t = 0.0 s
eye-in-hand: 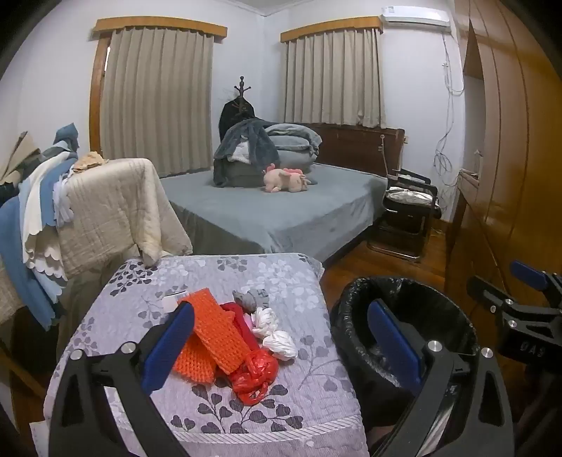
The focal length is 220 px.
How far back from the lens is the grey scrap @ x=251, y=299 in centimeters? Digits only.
40.0

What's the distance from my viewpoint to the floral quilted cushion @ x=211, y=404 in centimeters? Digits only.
23.7

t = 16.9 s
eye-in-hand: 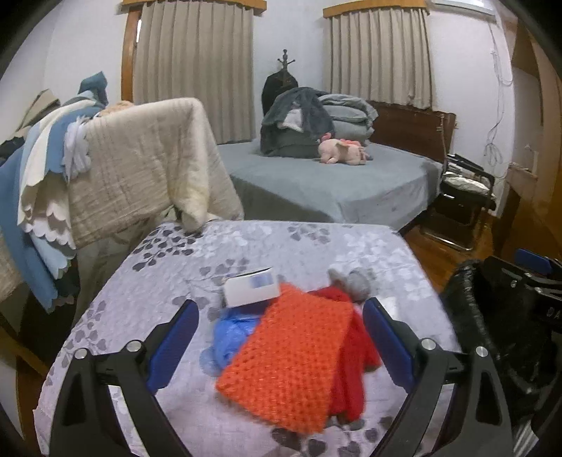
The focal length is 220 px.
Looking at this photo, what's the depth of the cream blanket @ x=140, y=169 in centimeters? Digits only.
38.6

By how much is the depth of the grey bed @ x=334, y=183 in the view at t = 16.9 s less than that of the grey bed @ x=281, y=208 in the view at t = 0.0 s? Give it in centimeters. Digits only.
26.2

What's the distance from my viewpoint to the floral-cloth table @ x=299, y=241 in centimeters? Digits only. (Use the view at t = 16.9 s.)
40.8

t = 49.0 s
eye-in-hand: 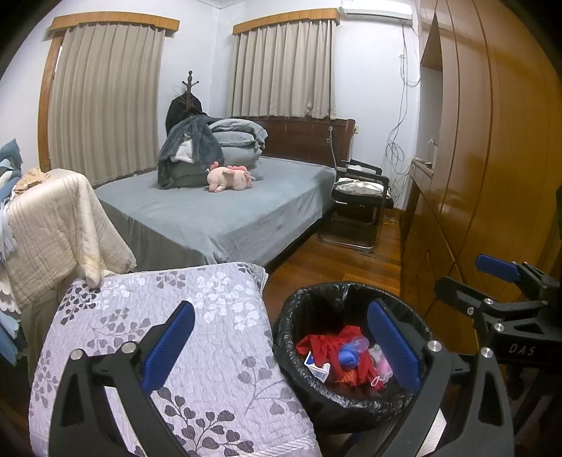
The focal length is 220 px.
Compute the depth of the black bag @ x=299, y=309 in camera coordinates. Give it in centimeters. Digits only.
42.2

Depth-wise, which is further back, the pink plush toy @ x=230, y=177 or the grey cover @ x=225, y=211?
pink plush toy

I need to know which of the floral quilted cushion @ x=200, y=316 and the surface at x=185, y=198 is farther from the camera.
surface at x=185, y=198

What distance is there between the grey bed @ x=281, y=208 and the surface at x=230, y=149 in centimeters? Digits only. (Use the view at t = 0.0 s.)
70.3

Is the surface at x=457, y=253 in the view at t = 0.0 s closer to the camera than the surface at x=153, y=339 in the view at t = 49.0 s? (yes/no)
no

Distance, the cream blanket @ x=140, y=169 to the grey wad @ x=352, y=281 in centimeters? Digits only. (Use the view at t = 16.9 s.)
47.3

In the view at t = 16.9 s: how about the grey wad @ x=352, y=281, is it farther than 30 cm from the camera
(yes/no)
no

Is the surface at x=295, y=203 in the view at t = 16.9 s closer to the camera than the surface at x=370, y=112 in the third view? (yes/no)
yes

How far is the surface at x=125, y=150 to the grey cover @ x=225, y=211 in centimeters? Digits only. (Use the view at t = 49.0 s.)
202.3

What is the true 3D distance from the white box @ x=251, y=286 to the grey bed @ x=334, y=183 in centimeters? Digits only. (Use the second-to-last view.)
73.0

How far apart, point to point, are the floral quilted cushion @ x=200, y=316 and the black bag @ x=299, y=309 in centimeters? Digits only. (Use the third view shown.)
20.8

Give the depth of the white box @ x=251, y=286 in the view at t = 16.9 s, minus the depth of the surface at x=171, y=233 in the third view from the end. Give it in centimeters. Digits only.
-48.7

